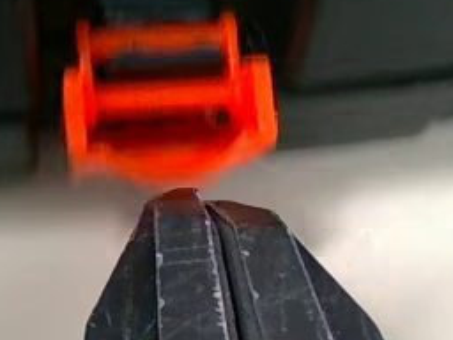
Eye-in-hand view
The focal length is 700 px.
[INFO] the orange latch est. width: 2.8 centimetres
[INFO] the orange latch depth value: 9.5 centimetres
